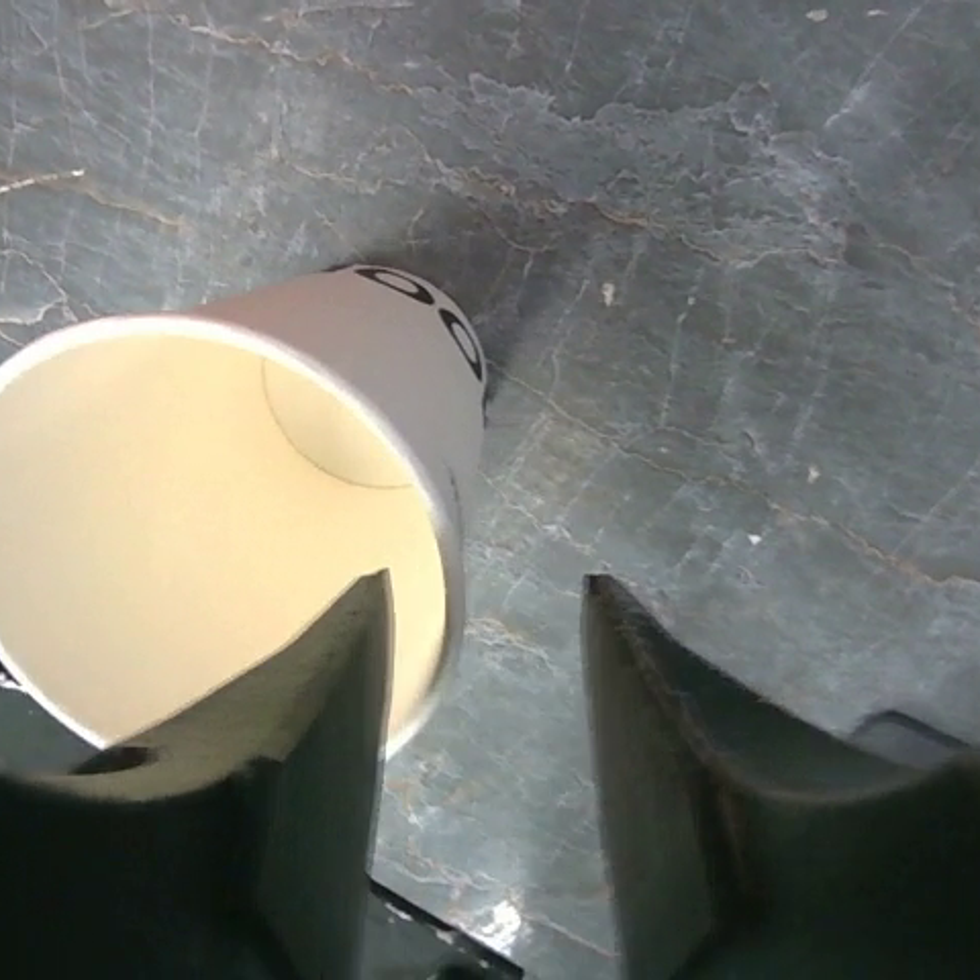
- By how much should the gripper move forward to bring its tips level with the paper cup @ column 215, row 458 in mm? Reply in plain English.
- The paper cup @ column 215, row 458: 60mm.
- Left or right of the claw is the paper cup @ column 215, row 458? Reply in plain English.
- left
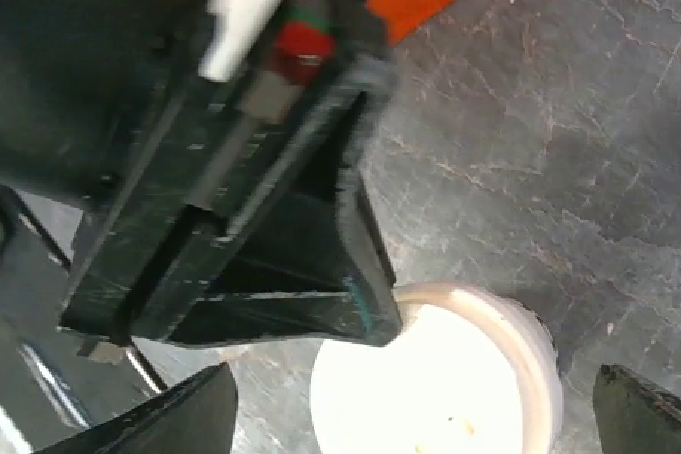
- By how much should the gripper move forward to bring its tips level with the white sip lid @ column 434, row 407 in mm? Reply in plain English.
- The white sip lid @ column 434, row 407: 28mm.
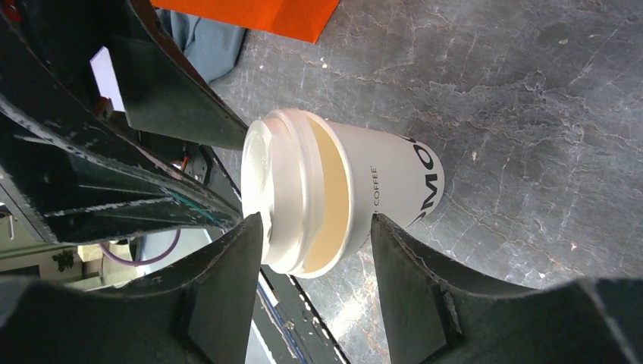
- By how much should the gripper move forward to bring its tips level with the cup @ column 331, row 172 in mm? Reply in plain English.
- The cup @ column 331, row 172: 15mm.
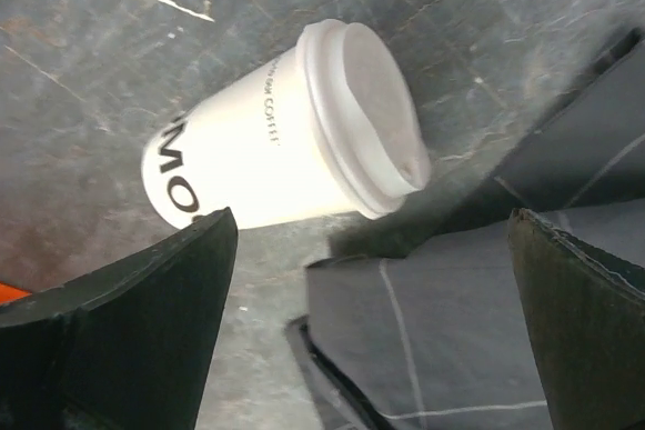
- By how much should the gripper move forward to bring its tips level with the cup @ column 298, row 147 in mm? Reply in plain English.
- The cup @ column 298, row 147: 39mm.
